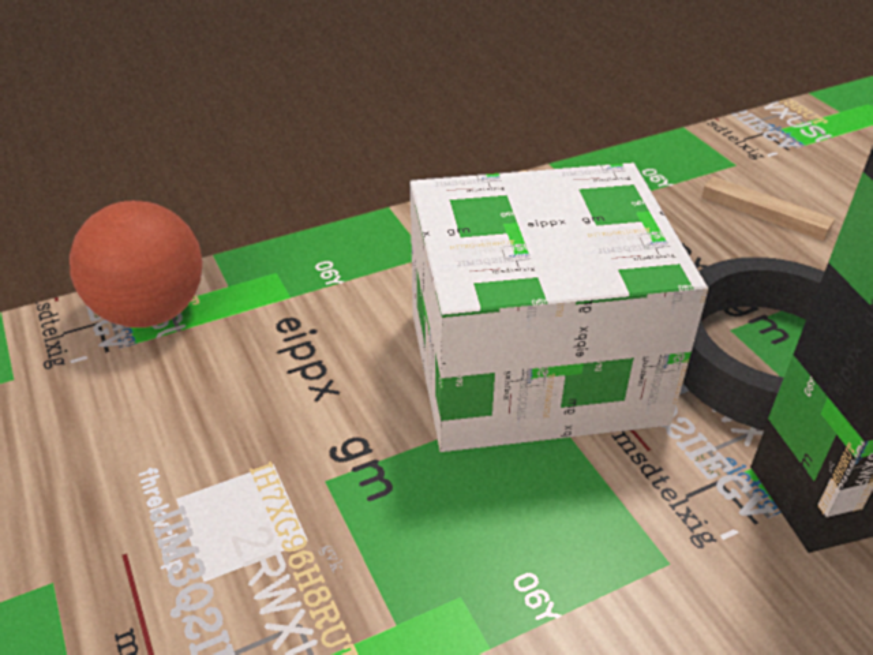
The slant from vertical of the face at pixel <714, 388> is 0°.
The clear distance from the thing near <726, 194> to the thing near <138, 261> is 11 inches.
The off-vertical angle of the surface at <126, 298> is 7°.
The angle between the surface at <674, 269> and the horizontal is 0°.
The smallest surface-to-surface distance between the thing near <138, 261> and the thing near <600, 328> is 4 inches.
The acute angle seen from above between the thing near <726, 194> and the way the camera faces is 54°.
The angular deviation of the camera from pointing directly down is 48°.
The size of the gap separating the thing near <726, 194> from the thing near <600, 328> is 4 inches.
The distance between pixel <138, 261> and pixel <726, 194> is 13 inches.
